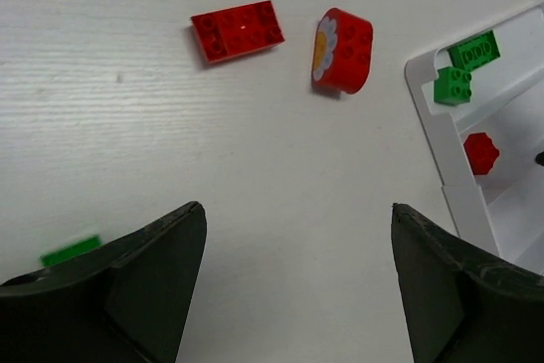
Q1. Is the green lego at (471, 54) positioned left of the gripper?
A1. no

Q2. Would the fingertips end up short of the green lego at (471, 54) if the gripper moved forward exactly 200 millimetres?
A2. yes

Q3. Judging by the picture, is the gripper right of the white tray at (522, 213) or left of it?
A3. left

